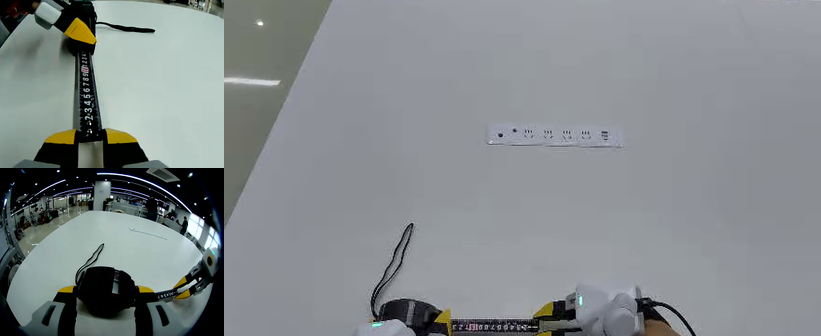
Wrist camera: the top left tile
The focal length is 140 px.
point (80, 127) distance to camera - 5 in
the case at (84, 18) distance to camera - 8 in
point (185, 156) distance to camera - 5 in
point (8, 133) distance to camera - 5 in
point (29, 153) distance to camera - 4 in
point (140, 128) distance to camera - 6 in
